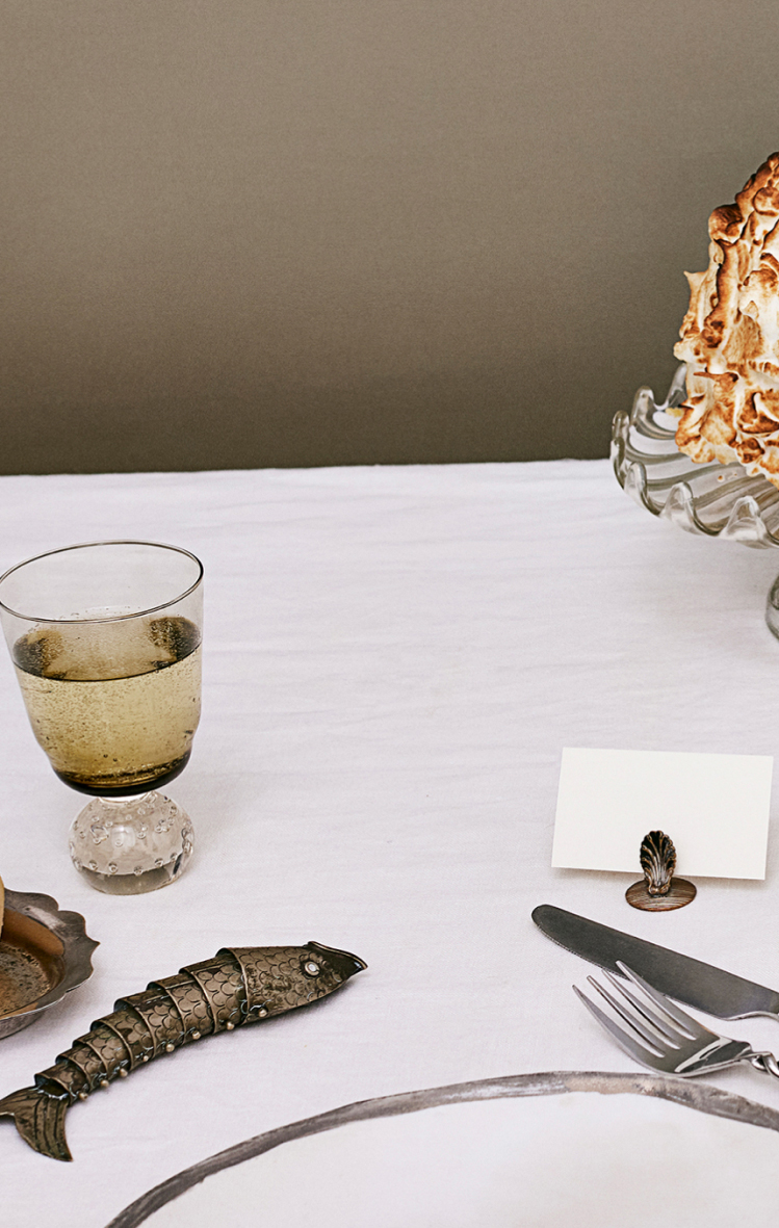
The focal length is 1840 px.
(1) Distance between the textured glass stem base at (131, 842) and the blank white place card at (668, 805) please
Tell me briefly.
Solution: 0.224m or so.
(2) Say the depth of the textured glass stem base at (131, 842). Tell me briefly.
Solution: 0.763m or so.
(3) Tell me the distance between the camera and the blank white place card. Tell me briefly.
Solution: I'd estimate 0.775m.
